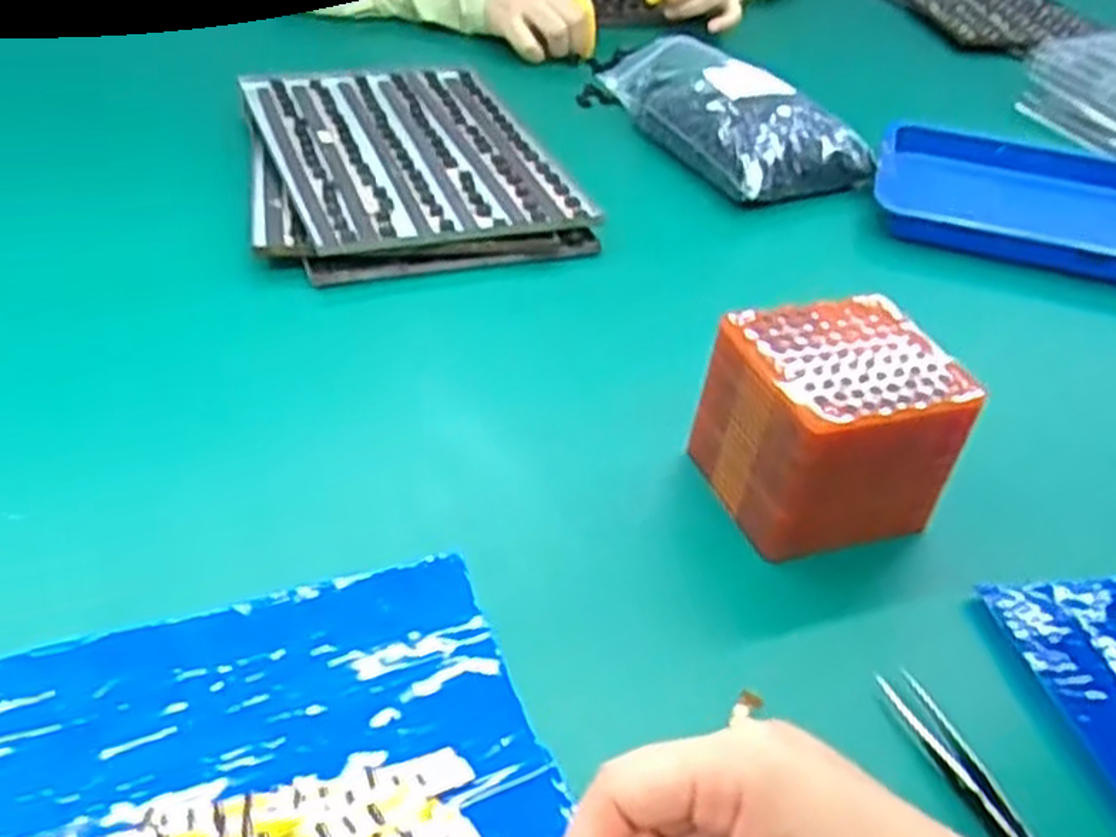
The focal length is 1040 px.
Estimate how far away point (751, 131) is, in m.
0.753
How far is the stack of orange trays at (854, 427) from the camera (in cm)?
48.0
